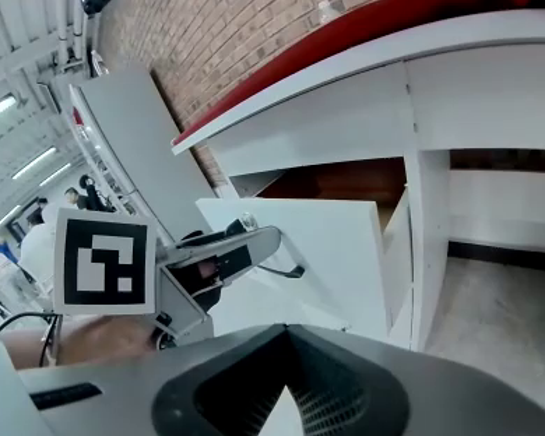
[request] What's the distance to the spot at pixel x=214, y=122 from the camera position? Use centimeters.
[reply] about 21.0 cm
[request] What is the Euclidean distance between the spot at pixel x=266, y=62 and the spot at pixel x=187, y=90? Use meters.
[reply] about 0.690 m
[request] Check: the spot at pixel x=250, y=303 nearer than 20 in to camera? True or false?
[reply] false
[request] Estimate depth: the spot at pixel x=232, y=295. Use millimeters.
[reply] about 1072 mm
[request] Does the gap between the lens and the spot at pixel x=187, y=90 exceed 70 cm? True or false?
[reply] true
